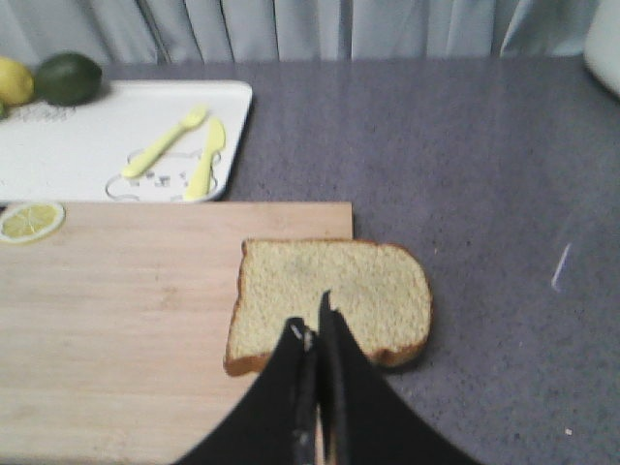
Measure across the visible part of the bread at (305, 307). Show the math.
Real size ≈ 13.8 cm
Edge pixels: (233, 307), (430, 307)
Size in pixels = 430 - 233 = 197 px
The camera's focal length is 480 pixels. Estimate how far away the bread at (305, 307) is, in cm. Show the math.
Depth = focal length × real size / size in pixels = 480 × 13.8 / 197 = 33.6 cm
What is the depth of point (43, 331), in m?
0.351
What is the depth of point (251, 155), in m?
0.539
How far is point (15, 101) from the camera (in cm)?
62.5
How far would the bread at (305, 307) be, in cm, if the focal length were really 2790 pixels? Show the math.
Depth = focal length × real size / size in pixels = 2790 × 13.8 / 197 = 195.4 cm
